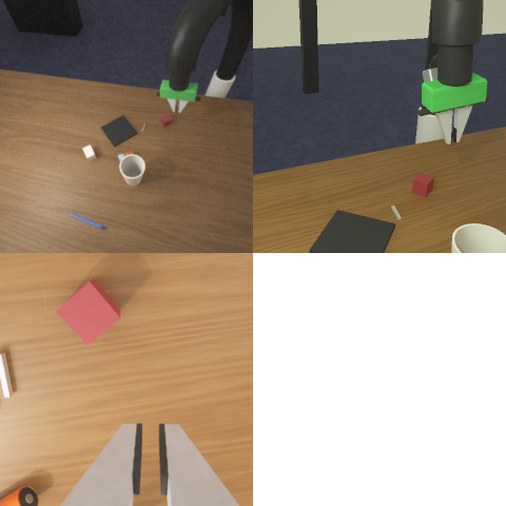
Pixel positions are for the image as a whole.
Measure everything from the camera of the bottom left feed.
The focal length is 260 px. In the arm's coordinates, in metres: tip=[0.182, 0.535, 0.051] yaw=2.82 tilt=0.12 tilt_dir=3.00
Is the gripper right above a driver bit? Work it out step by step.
Driver bit: at (4, 373)
Going straight down, the gripper lands at: (134, 346)
Offset right in the picture ≈ -0.103 m
Offset up in the picture ≈ -0.017 m
Picture right, in the arm's axes = (cos(yaw), sin(yaw)) = (cos(2.82), sin(2.82)) = (-0.949, 0.316)
Picture up, in the arm's axes = (-sin(yaw), cos(yaw)) = (-0.316, -0.949)
Move = offset right × picture right + offset up × picture up = -0.103 × (-0.949, 0.316) + (-0.017) × (-0.316, -0.949) = (0.103, -0.016) m
Target = tip + move = (0.182, 0.535) + (0.103, -0.016) = (0.285, 0.519) m
Distance to move = √(0.103² + (-0.016)²) = 0.104 m
Lined up (within 0.02 m)? 0.104 ≥ 0.02, so no
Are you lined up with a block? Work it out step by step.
Block: at (89, 312)
Going straight down, the gripper lands at: (134, 346)
Offset right in the picture ≈ -0.030 m
Offset up in the picture ≈ 0.032 m
Picture right, in the arm's axes = (cos(yaw), sin(yaw)) = (cos(2.82), sin(2.82)) = (-0.949, 0.316)
Picture up, in the arm's axes = (-sin(yaw), cos(yaw)) = (-0.316, -0.949)
Move = offset right × picture right + offset up × picture up = -0.030 × (-0.949, 0.316) + 0.032 × (-0.316, -0.949) = (0.018, -0.040) m
Target = tip + move = (0.182, 0.535) + (0.018, -0.040) = (0.200, 0.495) m
Distance to move = √(0.018² + (-0.040)²) = 0.044 m
Lined up (within 0.02 m)? 0.044 ≥ 0.02, so no
